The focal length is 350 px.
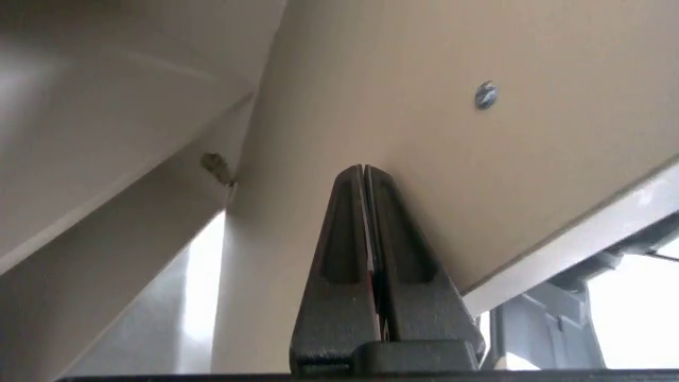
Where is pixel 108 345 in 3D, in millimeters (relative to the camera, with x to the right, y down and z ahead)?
(-379, 253, 566)

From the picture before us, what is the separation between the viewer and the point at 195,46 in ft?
1.435

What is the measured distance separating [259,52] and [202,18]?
0.248ft

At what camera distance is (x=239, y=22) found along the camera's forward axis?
0.402 metres

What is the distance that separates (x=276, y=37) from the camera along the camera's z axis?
402 mm

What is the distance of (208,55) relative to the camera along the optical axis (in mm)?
441

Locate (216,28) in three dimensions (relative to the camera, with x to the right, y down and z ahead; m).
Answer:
(-0.145, -0.198, 0.413)

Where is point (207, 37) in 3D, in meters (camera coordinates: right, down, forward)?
(-0.161, -0.192, 0.425)

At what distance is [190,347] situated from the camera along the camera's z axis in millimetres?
626

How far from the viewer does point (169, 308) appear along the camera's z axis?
0.643 metres

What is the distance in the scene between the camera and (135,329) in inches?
23.58

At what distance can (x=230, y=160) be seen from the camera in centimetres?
55.6

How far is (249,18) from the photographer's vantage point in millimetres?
395
